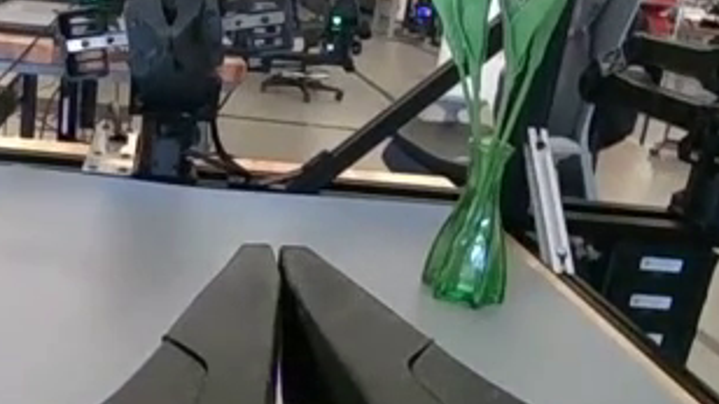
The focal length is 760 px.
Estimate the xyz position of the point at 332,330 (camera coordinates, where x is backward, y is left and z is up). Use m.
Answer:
(-0.079, 0.003, -0.013)

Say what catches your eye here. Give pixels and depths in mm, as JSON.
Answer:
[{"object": "green vase", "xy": [472, 246], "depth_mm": 626}]

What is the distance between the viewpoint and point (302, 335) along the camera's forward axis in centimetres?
8.5

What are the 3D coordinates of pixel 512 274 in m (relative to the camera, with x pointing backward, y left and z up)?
(-0.707, -0.129, -0.062)

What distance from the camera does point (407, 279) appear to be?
2.135 ft

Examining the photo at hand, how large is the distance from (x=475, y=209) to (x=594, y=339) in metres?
0.128

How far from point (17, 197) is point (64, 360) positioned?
0.907 ft

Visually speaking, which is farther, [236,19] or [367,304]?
[236,19]

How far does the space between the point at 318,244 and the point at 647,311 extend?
414 mm

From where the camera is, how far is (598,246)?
2.879 ft

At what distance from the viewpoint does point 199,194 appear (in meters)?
0.735

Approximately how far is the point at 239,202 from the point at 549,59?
33.0 centimetres

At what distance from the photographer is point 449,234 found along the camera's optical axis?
25.10 inches

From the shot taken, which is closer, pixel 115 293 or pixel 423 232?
pixel 115 293

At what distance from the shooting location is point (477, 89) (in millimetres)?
601

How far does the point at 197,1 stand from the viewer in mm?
542

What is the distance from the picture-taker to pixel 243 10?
0.588 metres
